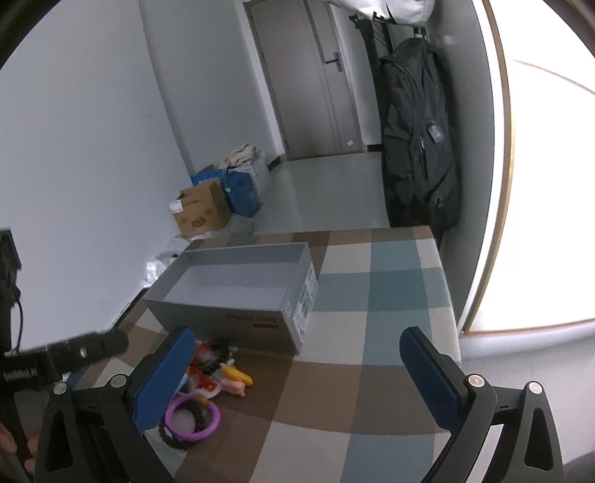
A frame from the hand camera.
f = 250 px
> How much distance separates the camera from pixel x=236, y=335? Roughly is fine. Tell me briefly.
Its depth is about 22 centimeters.
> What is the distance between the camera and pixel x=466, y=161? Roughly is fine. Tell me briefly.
Roughly 35 centimeters from the viewpoint.
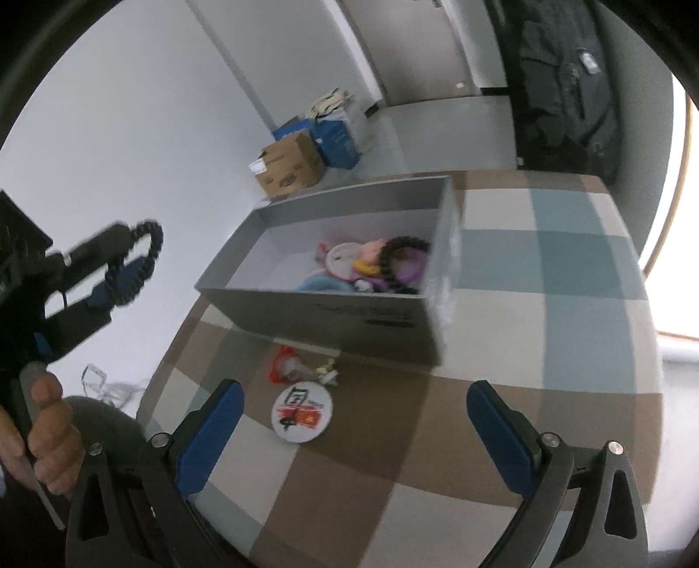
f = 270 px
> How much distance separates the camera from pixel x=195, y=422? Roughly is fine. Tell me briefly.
Its depth is about 7 centimeters.
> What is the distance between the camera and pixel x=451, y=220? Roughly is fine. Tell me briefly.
Roughly 15 centimeters from the viewpoint.
